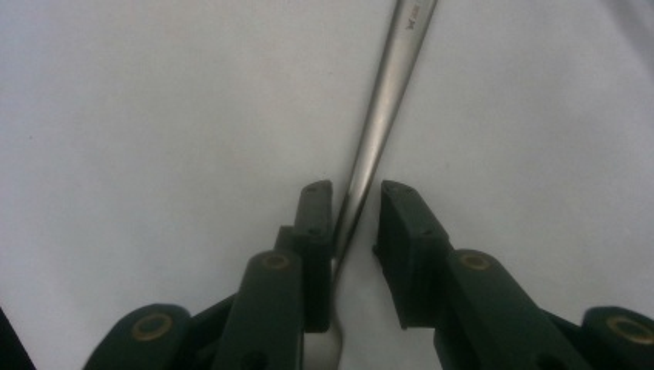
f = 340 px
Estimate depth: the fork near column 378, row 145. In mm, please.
112
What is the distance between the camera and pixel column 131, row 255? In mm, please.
115
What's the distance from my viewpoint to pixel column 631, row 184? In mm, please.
111
